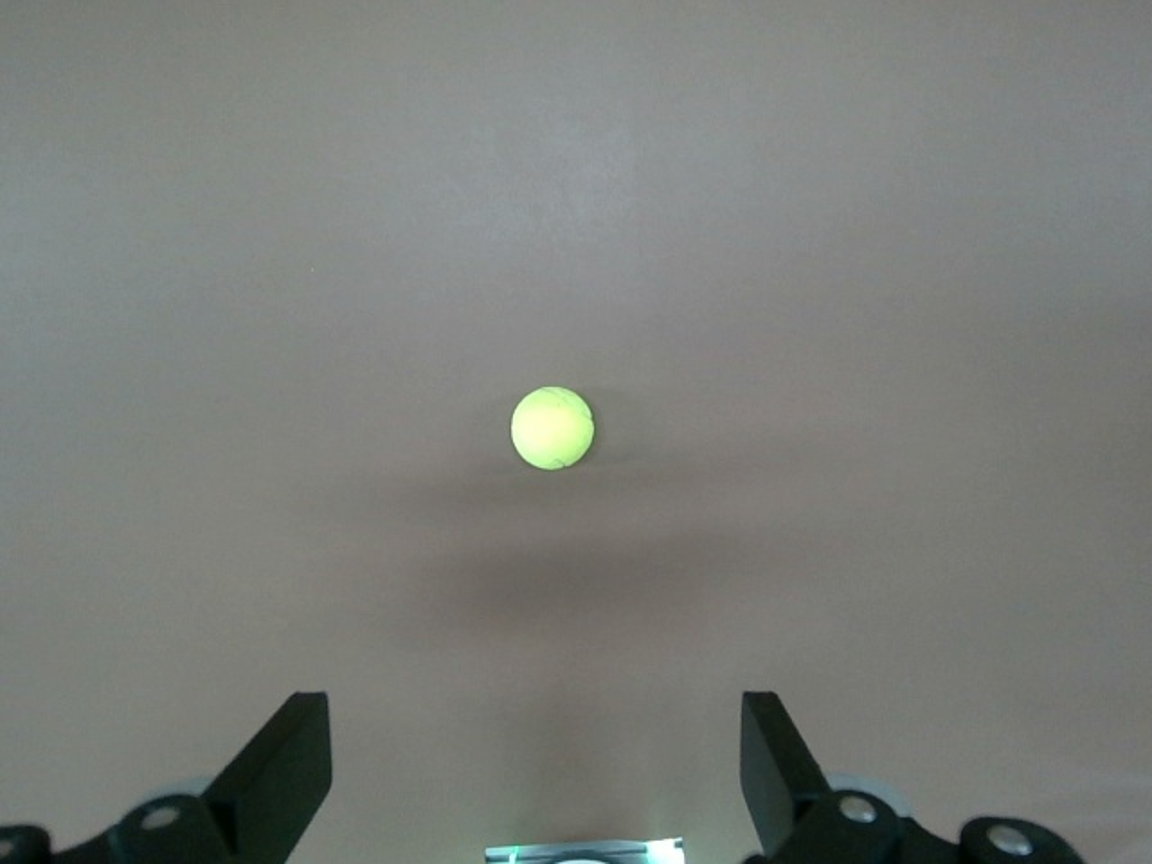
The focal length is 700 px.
the tennis ball width (cm) = 6.4
sensor-to-tennis ball distance (cm) = 53.9
